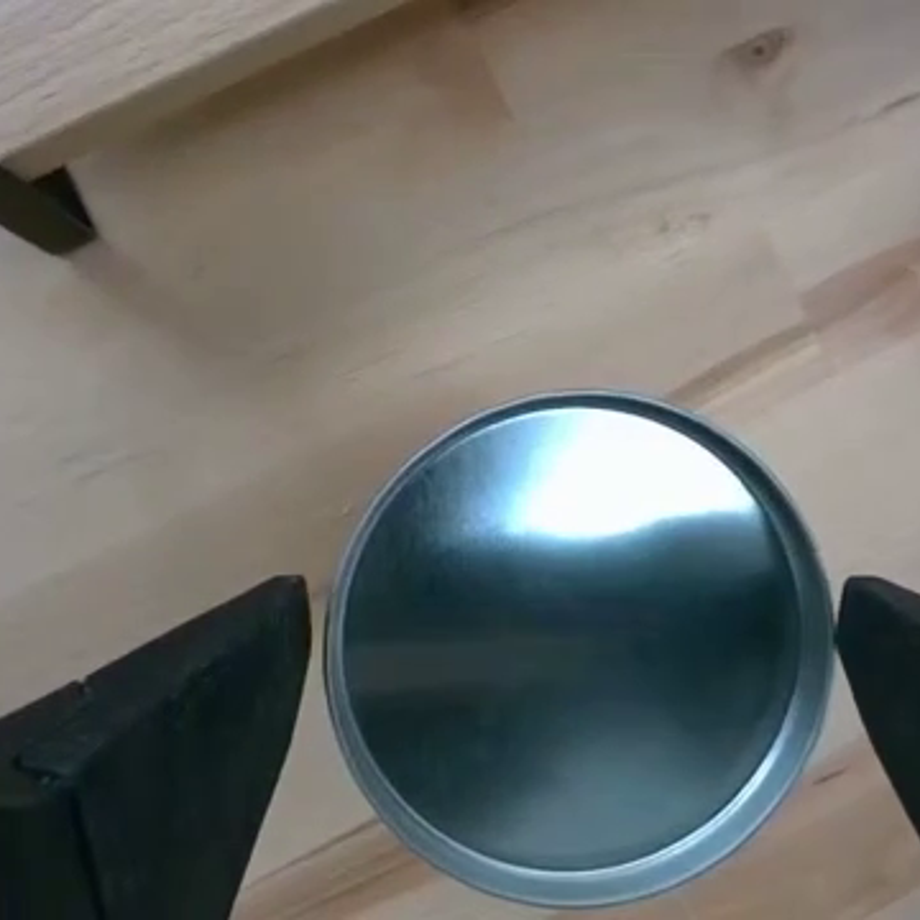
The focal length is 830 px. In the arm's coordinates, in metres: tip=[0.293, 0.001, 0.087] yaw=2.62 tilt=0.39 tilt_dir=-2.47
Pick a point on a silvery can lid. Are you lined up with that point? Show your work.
Silvery can lid: pixel (573, 642)
Going straight down, the gripper lands at: (579, 611)
Error right in the image ≈ 0.000 m
Error up in the image ≈ -0.004 m
Image right, in the arm's axes = (cos(yaw), sin(yaw)) = (cos(2.62), sin(2.62)) = (-0.867, 0.498)
Image up, in the arm's axes = (-sin(yaw), cos(yaw)) = (-0.498, -0.867)
Move = error right × image right + error up × image up = 0.000 × (-0.867, 0.498) + (-0.004) × (-0.498, -0.867) = (0.002, 0.003) m
Target = tip + move = (0.293, 0.001) + (0.002, 0.003) = (0.295, 0.004) m
Distance to move = √(0.002² + 0.003²) = 0.004 m
Lined up (within 0.02 m)? 0.004 < 0.02, so yes
